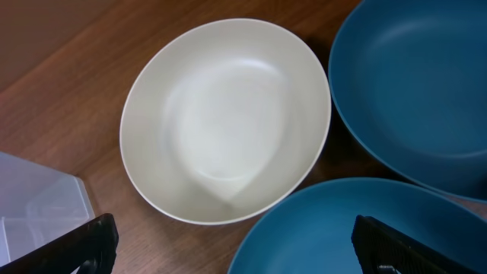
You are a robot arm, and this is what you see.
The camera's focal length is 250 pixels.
Measured at the fingertips, my distance to the white bowl located at (x=227, y=114) is 191 millimeters.
Aiming the tool tip at the blue bowl located at (x=408, y=64) without moving forward requires 165 millimeters right and 35 millimeters up.
The remaining forward travel before the fingers are even with the blue bowl located at (x=408, y=64) is 181 millimeters.
